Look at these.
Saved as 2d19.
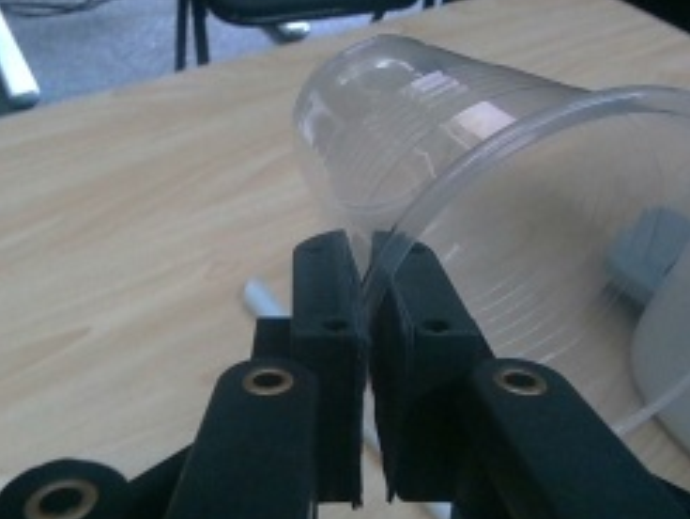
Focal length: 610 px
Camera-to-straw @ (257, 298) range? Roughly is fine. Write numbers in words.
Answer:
Two hundred ninety-nine millimetres
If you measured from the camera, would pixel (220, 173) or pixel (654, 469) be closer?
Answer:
Pixel (654, 469)
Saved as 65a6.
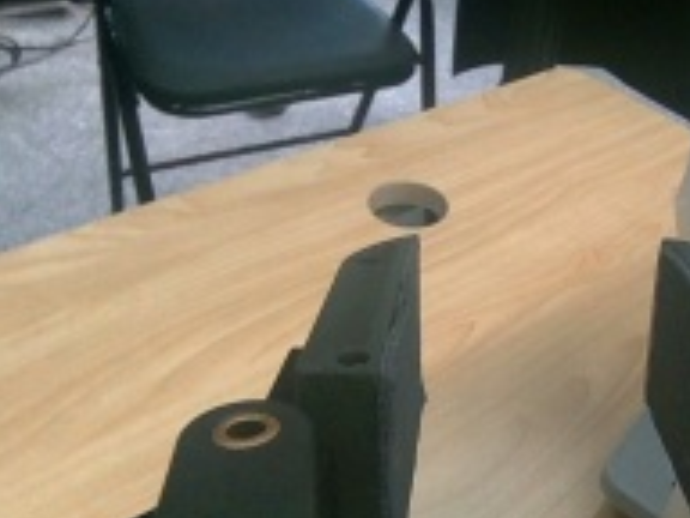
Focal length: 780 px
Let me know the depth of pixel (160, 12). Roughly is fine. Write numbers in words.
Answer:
One thousand eighty-seven millimetres
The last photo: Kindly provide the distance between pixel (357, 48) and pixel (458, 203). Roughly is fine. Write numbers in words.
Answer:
Six hundred six millimetres
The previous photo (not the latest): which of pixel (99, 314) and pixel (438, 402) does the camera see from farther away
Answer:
Pixel (99, 314)
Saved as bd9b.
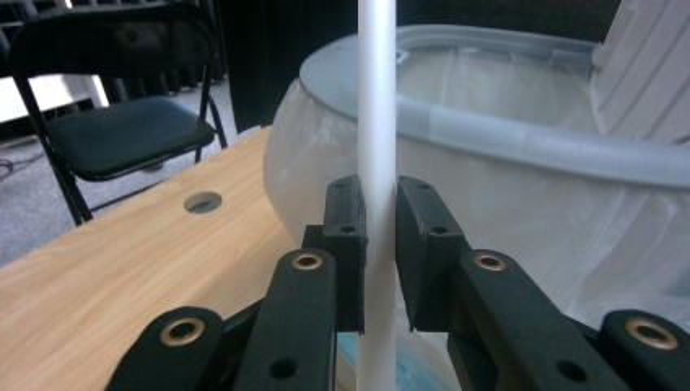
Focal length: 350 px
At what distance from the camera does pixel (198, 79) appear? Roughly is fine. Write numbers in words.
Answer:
Two thousand three hundred eighty-nine millimetres
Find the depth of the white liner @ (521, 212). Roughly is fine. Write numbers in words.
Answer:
One hundred twenty-two millimetres
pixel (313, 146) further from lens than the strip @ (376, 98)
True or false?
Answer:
True
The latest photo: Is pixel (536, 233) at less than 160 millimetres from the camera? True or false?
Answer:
True
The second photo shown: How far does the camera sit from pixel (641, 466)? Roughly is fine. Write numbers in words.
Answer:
Three hundred millimetres
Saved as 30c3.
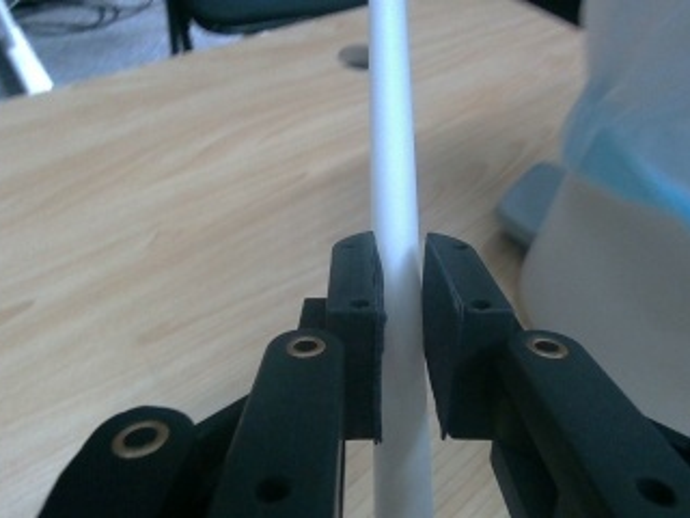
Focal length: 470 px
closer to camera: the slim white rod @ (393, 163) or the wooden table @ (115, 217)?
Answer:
The slim white rod
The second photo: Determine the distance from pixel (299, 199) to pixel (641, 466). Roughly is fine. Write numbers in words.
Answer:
Two hundred sixty-seven millimetres
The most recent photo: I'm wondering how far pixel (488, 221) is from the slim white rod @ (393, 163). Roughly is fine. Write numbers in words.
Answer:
Two hundred three millimetres
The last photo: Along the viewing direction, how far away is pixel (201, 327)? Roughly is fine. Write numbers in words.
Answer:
Two hundred forty-one millimetres
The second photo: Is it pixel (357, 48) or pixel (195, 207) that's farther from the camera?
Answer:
Pixel (357, 48)
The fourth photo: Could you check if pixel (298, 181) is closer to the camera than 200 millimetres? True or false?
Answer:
False
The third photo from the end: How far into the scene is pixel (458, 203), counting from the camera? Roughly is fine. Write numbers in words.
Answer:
Four hundred ninety millimetres
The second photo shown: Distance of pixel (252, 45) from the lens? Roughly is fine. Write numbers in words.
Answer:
One thousand thirty millimetres
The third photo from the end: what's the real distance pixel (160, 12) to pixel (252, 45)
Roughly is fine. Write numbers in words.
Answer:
One hundred forty-nine millimetres
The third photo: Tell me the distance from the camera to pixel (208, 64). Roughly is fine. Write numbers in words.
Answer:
Nine hundred thirty-six millimetres
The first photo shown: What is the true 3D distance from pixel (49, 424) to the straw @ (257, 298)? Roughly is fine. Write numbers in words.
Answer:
One hundred nine millimetres
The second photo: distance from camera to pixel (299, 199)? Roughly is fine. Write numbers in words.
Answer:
Four hundred eighty-nine millimetres
